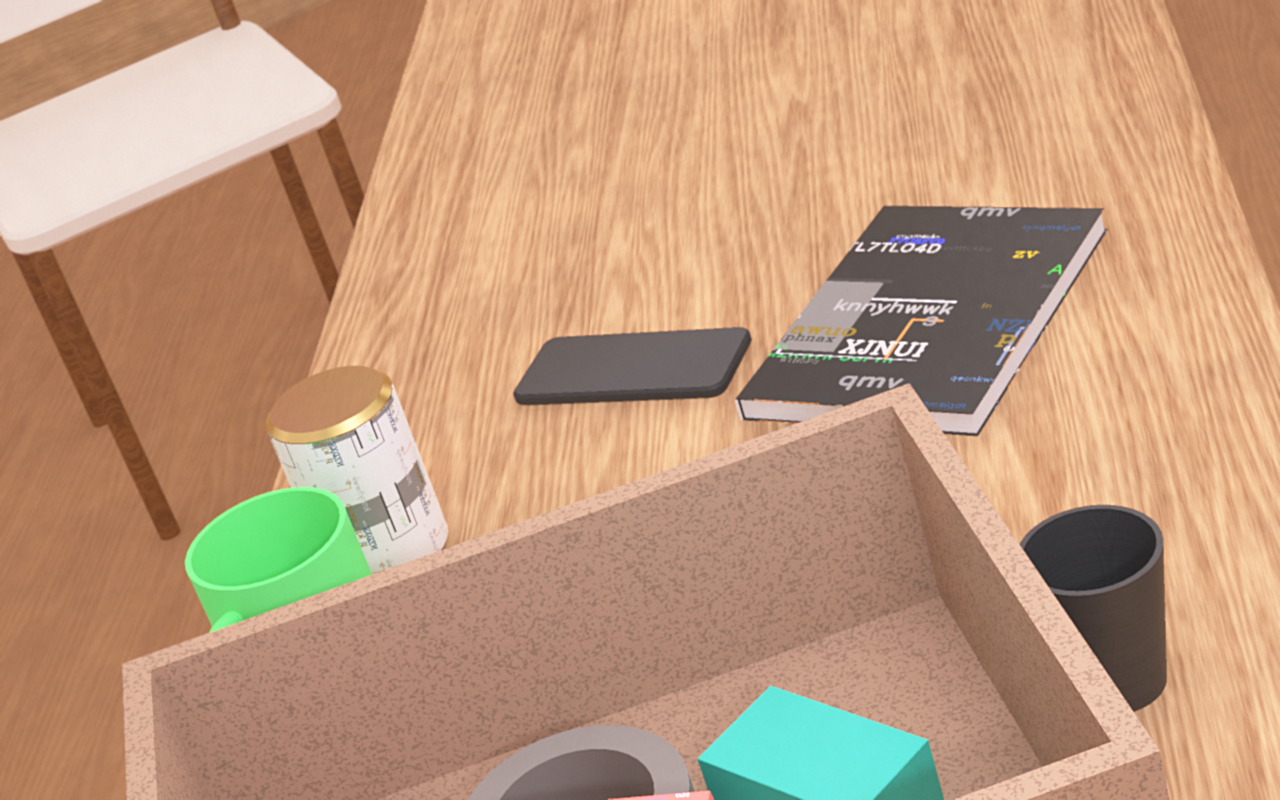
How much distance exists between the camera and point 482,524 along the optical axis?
1.34 metres

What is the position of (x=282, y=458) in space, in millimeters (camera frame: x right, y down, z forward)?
(-198, 32, 1282)

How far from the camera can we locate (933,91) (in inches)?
65.48

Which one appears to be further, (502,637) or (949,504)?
(502,637)

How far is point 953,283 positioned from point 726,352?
144mm

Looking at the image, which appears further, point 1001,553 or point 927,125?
point 927,125

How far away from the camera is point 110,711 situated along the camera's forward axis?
268.4 centimetres

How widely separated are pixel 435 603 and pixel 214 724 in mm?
122

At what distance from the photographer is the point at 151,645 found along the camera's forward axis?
9.114ft

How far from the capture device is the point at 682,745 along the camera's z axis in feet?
3.69

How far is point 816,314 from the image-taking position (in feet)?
4.63

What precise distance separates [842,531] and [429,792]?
242mm

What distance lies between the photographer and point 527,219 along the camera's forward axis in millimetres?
1666

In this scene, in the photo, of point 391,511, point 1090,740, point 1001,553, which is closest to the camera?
point 1090,740

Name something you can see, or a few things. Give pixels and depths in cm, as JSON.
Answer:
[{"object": "book", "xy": [928, 313], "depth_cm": 137.6}, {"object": "can", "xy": [360, 461], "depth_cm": 126.9}]

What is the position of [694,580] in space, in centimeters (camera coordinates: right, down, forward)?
(2.7, 8.8, 113.2)

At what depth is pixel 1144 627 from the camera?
1035 millimetres

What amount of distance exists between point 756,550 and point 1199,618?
8.42 inches
